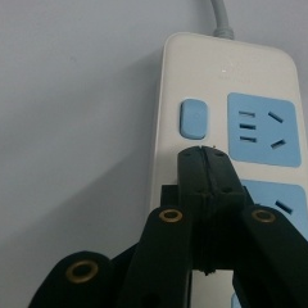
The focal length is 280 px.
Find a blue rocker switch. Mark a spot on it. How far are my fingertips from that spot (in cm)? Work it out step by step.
Where the fingertips would meet: pixel (198, 172), depth ≈ 11.4 cm
Blue rocker switch: pixel (191, 118), depth ≈ 12.1 cm
Forward = object depth - fingertip depth = 12.1 - 11.4 = 0.7 cm
Right of the fingertips ≈ -0.2 cm
Down from the fingertips ≈ -2.3 cm
Straight-line distance = √(forward² + right² + down²) = √(0.7² + (-0.2)² + (-2.3)²) = 2.4 cm
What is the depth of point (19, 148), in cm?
13.4
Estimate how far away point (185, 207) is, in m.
0.079
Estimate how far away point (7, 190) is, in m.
0.127
